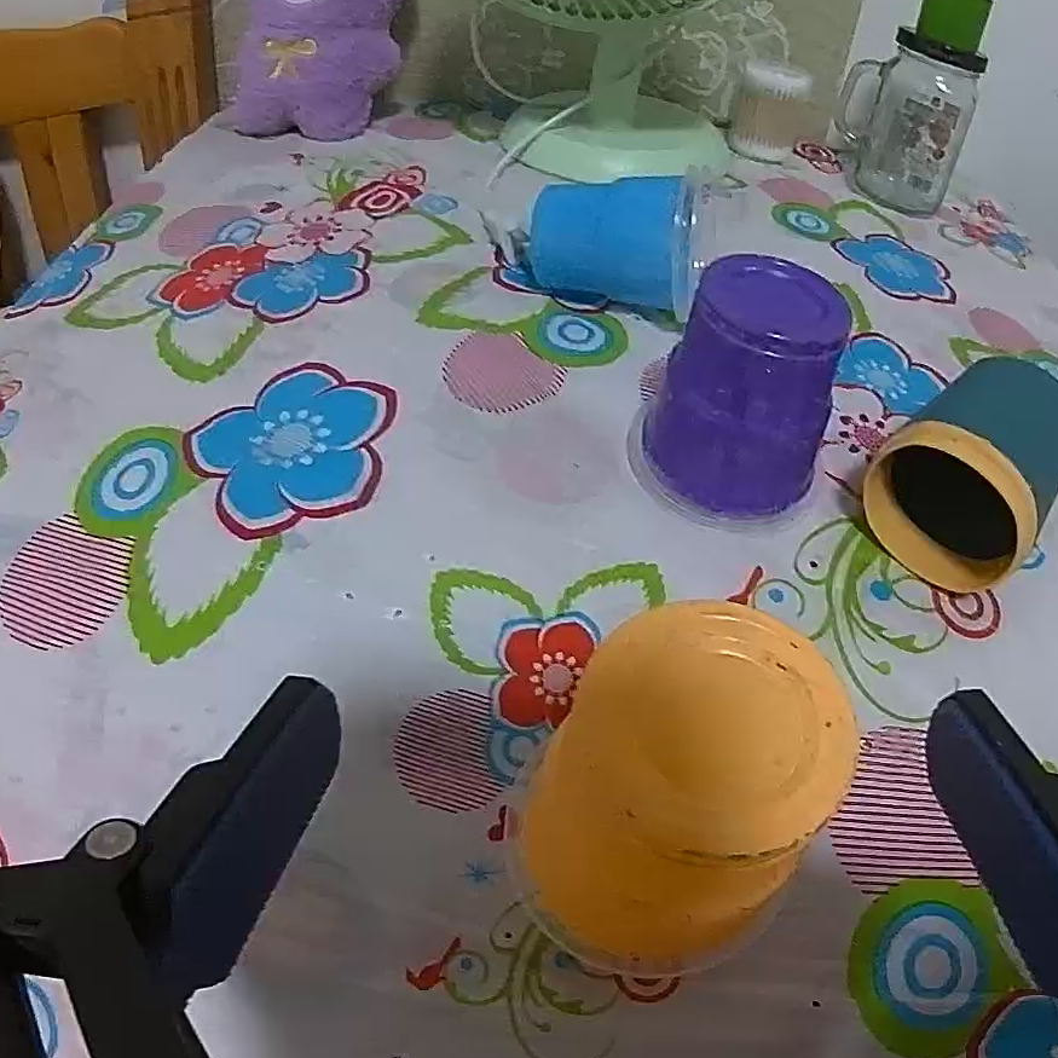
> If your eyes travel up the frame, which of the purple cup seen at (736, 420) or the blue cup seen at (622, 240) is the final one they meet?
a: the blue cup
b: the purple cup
a
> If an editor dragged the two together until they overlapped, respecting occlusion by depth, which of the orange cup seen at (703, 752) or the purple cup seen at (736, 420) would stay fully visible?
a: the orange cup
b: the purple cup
a
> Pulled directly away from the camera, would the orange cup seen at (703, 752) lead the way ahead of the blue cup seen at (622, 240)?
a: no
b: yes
a
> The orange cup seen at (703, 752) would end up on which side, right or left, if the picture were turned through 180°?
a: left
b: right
a
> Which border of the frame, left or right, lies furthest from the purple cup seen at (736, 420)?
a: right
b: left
b
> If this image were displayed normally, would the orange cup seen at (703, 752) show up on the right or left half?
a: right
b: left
a
